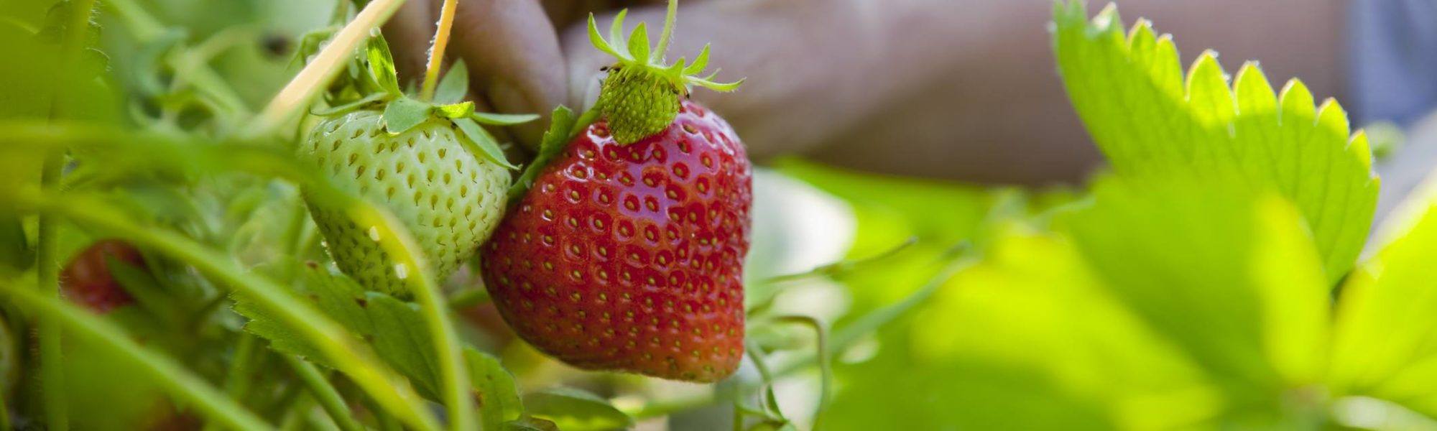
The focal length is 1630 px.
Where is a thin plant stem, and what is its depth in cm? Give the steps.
Position in the image: (832, 345)
Edges: (634, 416), (970, 264)
Span in pixels = sqrt((970 - 634)**2 + (416 - 264)**2) = 369 px
True span ~ 6.3 cm
Distance from the camera = focal length * true span / span in pixels = 1630 * 6.3 / 369 = 27.8 cm
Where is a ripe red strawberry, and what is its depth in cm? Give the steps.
Position in the image: (632, 251)
Edges: (529, 340), (744, 156)
Span in pixels = sqrt((744 - 529)**2 + (340 - 156)**2) = 283 px
True span ~ 4.0 cm
Distance from the camera = focal length * true span / span in pixels = 1630 * 4.0 / 283 = 23.0 cm
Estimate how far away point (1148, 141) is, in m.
0.244
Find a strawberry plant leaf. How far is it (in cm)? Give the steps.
Position in the image: (1213, 274)
Edges: (1095, 188), (1322, 358)
Span in pixels = sqrt((1322 - 1095)**2 + (358 - 188)**2) = 284 px
True span ~ 3.7 cm
Distance from the camera = focal length * true span / span in pixels = 1630 * 3.7 / 284 = 21.2 cm
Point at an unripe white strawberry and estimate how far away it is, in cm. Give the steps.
Position in the image: (407, 189)
Edges: (300, 158), (497, 221)
Span in pixels = sqrt((497 - 300)**2 + (221 - 158)**2) = 207 px
True span ~ 2.6 cm
Distance from the camera = focal length * true span / span in pixels = 1630 * 2.6 / 207 = 20.5 cm
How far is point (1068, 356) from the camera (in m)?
0.216
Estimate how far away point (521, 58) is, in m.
0.242
